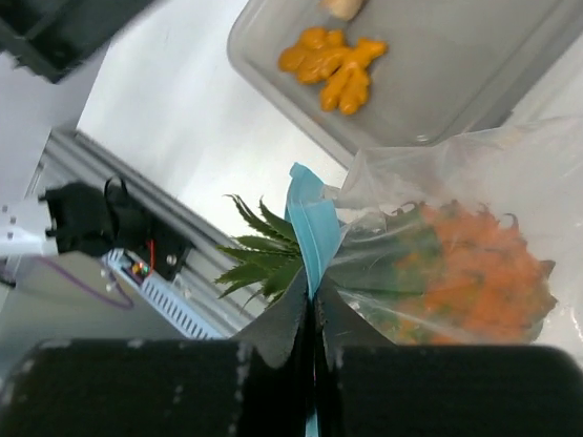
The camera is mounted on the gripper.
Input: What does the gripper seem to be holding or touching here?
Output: The blue edge of a clear plastic bag
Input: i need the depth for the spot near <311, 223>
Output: Roughly 13.1 centimetres.
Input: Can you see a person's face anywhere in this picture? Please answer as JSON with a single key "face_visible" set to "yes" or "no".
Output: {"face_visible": "no"}
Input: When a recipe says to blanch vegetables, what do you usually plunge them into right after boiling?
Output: Ice water
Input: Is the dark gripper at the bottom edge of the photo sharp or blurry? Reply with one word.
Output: Blurry
